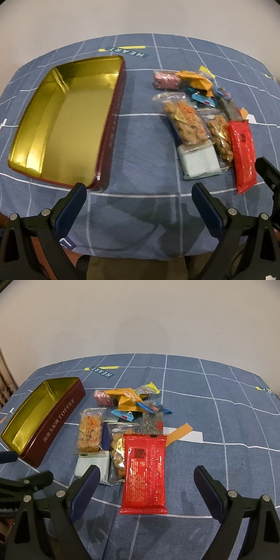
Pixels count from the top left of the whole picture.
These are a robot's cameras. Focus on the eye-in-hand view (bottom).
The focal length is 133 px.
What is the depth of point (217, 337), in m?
0.340
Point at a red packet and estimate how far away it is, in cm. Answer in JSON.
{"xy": [145, 470], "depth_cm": 16.4}
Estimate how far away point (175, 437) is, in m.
0.223
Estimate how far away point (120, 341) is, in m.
0.431
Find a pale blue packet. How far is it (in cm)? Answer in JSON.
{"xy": [84, 463], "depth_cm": 18.2}
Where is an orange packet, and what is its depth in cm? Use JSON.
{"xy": [127, 400], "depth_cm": 22.0}
